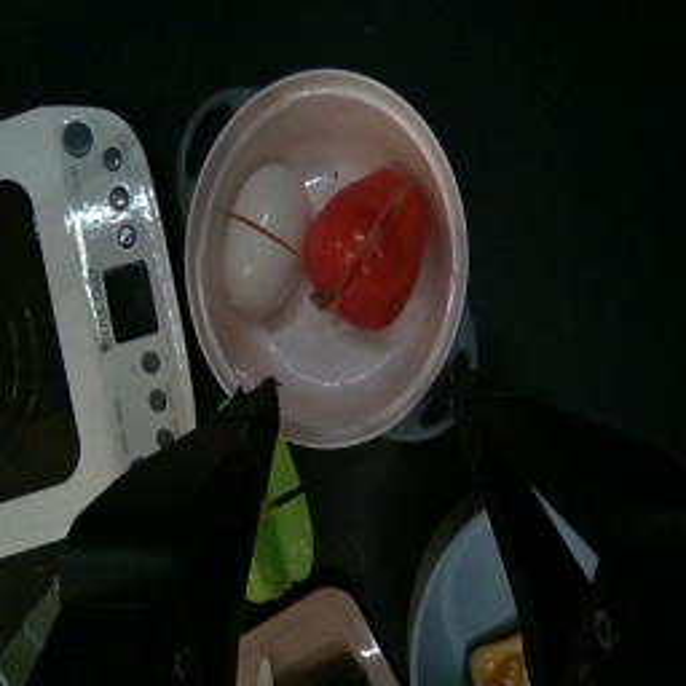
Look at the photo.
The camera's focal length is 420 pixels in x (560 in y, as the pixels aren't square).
Work out how far the point at (119, 325) is from the camera's viewpoint. Report lengths in millimeters. -> 209 millimeters
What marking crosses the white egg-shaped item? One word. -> Line
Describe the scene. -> A pale pot with grey handles sits on a dark surface, holding a white egg-shaped item and a shiny red one. To its left is a white appliance with round buttons and a small dark display. Below are a green item, a pinkish container and a blue-grey dish, partly hidden by the black gripper jaws.
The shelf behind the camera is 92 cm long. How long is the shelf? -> The shelf is 92 cm long.
what depth is the point at (430, 494) at
Report lengths in millimeters. -> 229 millimeters
What's the depth of the point at (419, 87) in this frame? Report lengths in millimeters. -> 217 millimeters
Is the point at (537, 357) or is the red apple near (363, 247) the farther one from the camera? -> The point at (537, 357)
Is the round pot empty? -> No, it holds two items.
